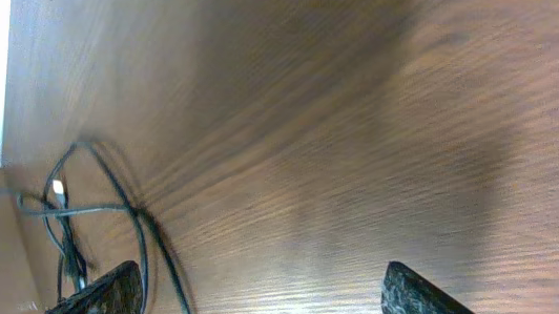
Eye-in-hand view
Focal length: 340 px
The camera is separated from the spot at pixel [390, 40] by 118 millimeters.
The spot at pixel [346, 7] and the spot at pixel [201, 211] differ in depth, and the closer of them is the spot at pixel [346, 7].
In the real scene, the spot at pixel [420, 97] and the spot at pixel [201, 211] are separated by 156 millimeters, point to point.
